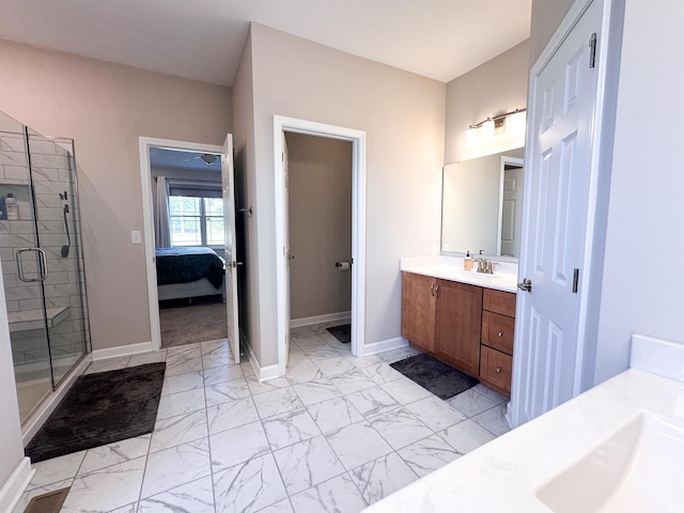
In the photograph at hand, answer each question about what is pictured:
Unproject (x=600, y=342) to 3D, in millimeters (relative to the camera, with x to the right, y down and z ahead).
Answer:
(785, 262, 908)

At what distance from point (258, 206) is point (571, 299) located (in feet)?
6.44

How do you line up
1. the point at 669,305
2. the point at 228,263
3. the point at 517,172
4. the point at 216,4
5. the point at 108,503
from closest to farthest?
the point at 669,305 < the point at 108,503 < the point at 216,4 < the point at 517,172 < the point at 228,263

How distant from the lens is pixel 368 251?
2760mm

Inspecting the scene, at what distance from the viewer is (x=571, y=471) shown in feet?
1.65

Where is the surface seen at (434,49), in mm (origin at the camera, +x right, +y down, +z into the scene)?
(759, -1698, 2451)

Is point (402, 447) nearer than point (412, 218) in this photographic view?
Yes

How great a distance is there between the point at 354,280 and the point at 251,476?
165 centimetres

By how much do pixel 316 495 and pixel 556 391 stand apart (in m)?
1.17

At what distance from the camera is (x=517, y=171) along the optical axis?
2365 mm

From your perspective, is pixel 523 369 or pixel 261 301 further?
pixel 261 301

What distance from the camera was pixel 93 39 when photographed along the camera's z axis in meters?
2.30

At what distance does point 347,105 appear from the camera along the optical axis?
252 cm

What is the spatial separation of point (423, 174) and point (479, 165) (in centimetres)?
51

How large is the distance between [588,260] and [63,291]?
3.50 m

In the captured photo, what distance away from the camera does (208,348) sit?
3033 millimetres

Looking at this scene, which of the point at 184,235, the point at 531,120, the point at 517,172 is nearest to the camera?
the point at 531,120

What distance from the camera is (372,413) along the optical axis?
199 cm

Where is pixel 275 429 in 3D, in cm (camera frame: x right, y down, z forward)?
(-41, 106, 183)

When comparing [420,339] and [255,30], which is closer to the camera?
[255,30]

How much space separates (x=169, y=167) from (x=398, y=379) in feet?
21.2

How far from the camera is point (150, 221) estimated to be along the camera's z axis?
2883 millimetres

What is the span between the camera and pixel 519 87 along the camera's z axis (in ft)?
7.83
